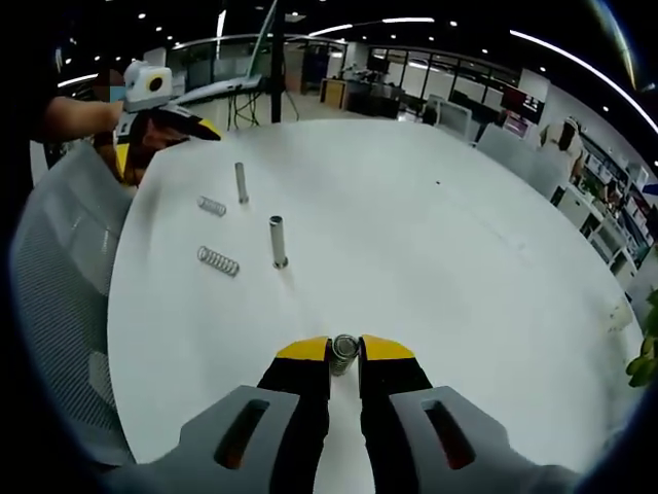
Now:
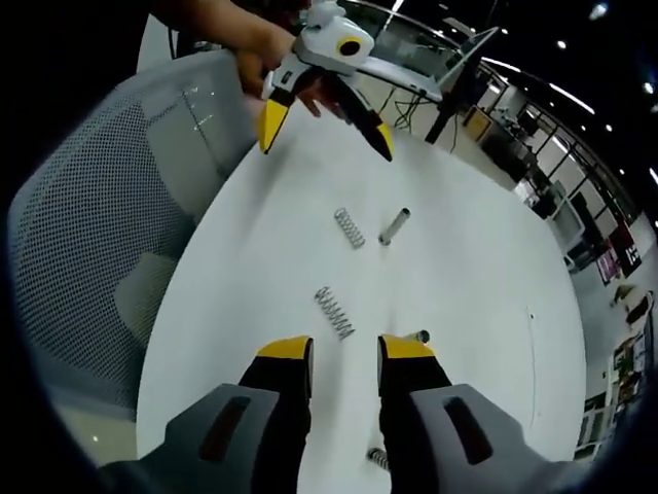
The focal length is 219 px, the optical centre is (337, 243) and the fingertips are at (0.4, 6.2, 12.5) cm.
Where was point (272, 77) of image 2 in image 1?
[115, 133]
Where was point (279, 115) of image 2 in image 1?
[124, 151]
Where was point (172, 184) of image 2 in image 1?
[82, 262]
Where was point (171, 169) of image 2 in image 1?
[78, 250]
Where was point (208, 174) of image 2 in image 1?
[105, 242]
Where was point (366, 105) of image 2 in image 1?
[187, 115]
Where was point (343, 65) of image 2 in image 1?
[158, 98]
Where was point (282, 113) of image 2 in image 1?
[126, 149]
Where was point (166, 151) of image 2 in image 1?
[70, 237]
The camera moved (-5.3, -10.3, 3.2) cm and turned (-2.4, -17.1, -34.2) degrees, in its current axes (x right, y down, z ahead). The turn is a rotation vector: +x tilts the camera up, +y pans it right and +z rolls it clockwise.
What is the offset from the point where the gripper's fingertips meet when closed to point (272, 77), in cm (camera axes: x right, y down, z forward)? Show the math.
In image 1: (115, 133)
Lens distortion: too large to triangulate
Estimated depth ≈ 15.8 cm
Right of the camera ≈ -6.2 cm
Down from the camera ≈ -15.8 cm
Offset = (right, down, depth) - fingertips = (-6.2, -15.8, 15.8) - (0.4, 6.2, 12.5) = (-6.6, -22.0, 3.3) cm
Between the fingers? no
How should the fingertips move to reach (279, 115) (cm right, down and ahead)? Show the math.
In image 1: (124, 151)
Lens distortion: too large to triangulate
Estimated depth ≈ 15.8 cm
Right of the camera ≈ -5.0 cm
Down from the camera ≈ -10.8 cm
Offset = (right, down, depth) - fingertips = (-5.0, -10.8, 15.8) - (0.4, 6.2, 12.5) = (-5.4, -17.0, 3.3) cm
Between the fingers? no
